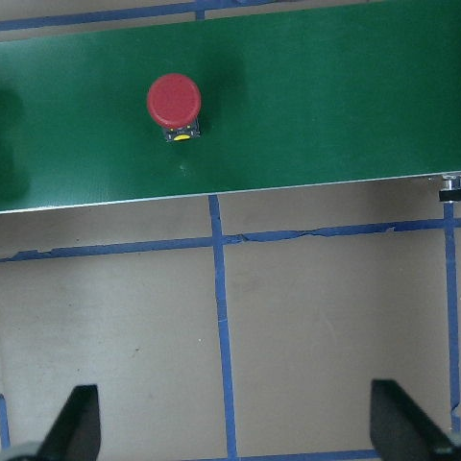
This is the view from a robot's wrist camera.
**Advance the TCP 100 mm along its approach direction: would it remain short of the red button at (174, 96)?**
yes

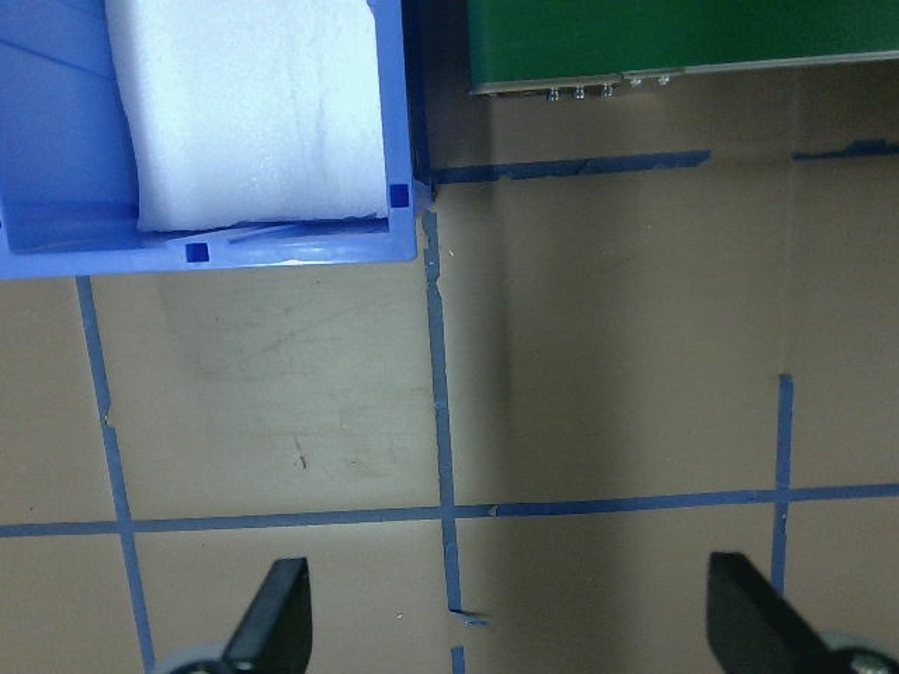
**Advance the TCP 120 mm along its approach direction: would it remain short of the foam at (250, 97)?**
yes

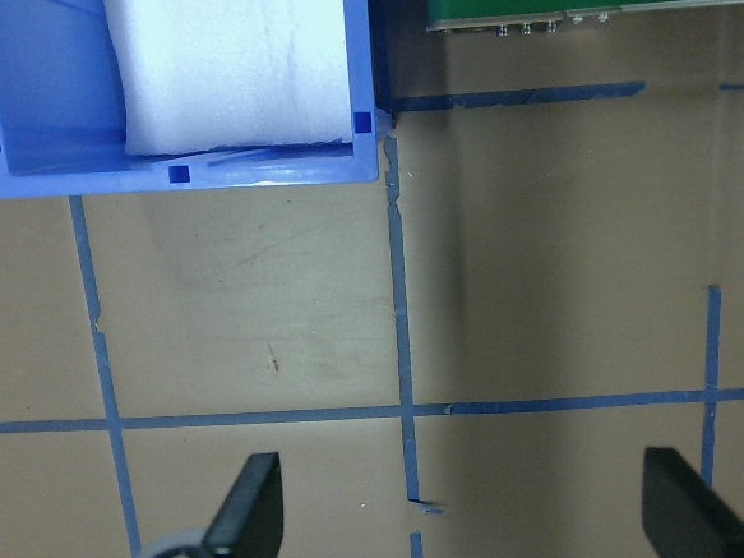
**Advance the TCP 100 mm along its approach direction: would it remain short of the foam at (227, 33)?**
yes

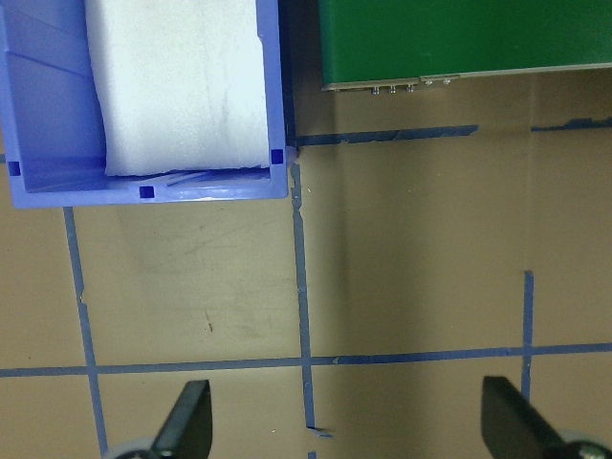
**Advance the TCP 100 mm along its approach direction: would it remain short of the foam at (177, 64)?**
yes

